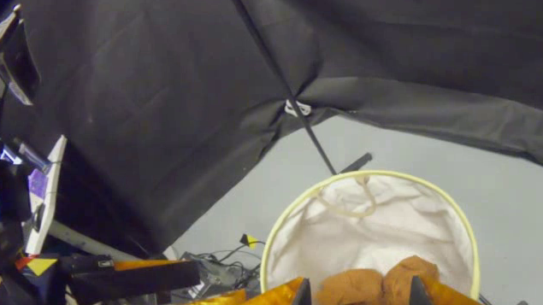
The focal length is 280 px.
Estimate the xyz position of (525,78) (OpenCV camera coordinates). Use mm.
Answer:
(651, -260, 479)

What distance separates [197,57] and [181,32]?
12.9cm

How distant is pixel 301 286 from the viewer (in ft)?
0.45

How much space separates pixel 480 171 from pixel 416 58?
0.43m

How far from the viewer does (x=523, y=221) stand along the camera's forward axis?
45.9cm

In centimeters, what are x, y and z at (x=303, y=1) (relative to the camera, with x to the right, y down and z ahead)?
(5.8, -53.5, 74.1)

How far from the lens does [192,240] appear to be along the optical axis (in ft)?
3.35

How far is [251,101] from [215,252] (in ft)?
2.15

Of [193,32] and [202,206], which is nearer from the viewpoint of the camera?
[193,32]

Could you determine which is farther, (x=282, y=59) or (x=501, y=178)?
(x=282, y=59)

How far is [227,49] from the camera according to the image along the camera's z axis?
3.072ft

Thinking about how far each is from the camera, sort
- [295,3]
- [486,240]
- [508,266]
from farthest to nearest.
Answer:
[295,3] > [486,240] > [508,266]

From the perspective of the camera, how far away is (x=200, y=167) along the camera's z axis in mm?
1192

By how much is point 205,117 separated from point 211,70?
0.22 m

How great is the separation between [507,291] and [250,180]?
37.03 inches

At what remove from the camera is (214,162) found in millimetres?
1199

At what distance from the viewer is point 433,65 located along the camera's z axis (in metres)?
0.67

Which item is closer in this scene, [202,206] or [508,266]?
[508,266]

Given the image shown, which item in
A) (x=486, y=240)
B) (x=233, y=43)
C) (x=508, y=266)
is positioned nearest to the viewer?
(x=508, y=266)

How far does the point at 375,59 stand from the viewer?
2.602ft

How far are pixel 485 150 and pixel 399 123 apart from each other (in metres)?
0.31

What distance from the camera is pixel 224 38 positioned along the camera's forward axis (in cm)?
90.7

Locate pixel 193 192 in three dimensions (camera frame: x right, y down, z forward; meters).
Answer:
(-0.352, 0.188, 1.176)
